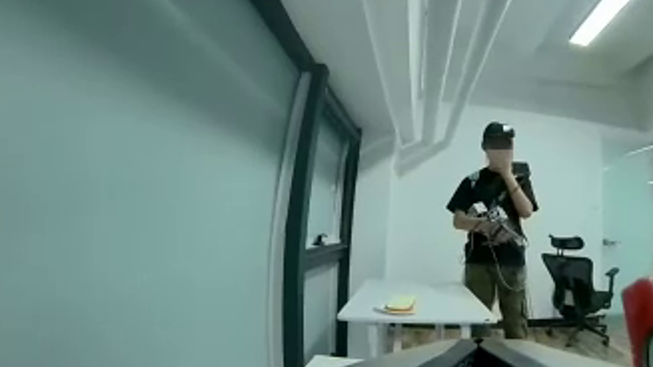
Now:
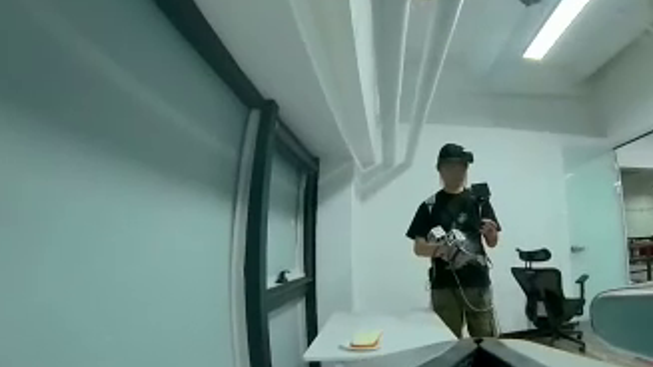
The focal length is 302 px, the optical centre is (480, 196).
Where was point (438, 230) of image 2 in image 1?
[480, 205]
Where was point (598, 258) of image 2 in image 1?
[629, 253]
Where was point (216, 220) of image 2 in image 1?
[261, 177]
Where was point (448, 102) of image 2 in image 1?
[491, 84]
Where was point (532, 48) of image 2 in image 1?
[578, 34]
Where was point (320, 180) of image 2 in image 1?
[361, 151]
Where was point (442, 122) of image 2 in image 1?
[484, 104]
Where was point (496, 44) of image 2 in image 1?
[542, 28]
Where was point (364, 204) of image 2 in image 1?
[401, 179]
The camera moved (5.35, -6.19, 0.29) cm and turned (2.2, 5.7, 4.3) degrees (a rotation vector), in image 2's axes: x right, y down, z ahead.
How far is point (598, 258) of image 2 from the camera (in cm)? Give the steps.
Match in image 1: (629, 253)
Lens distortion: too large to triangulate
Depth ≈ 368.8 cm
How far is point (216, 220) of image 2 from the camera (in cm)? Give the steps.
Match in image 1: (261, 177)
Lens distortion: too large to triangulate
Depth ≈ 89.8 cm
